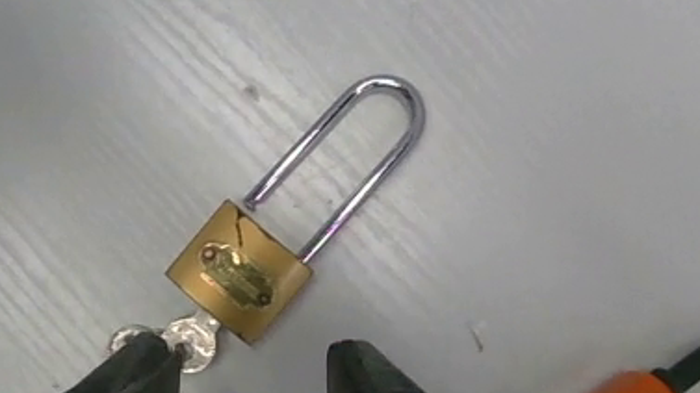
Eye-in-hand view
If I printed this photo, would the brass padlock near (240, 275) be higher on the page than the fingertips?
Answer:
Yes.
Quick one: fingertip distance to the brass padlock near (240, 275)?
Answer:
4.1cm.
